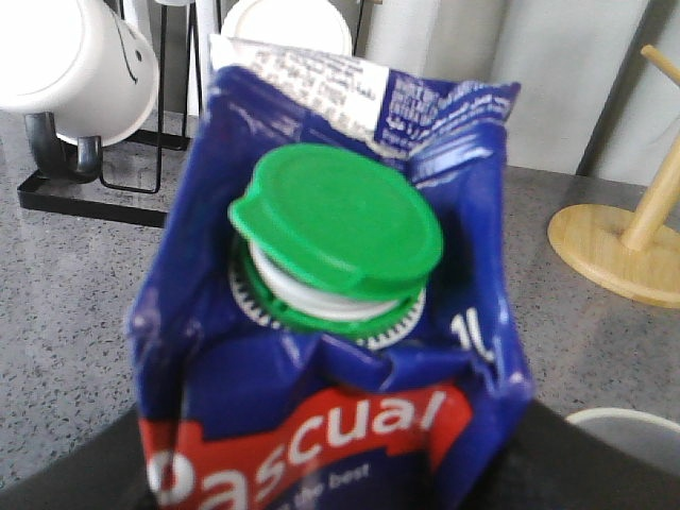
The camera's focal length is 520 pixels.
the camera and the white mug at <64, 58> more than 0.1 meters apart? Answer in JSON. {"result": true}
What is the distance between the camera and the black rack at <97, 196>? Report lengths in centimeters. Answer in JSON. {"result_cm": 41.3}
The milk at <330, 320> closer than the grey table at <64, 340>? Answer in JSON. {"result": true}
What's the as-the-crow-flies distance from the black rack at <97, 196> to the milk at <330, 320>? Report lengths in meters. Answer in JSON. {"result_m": 0.396}
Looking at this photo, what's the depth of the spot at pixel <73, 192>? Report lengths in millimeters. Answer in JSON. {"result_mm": 409}
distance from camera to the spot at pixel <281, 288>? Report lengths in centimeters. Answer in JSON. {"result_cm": 6.6}
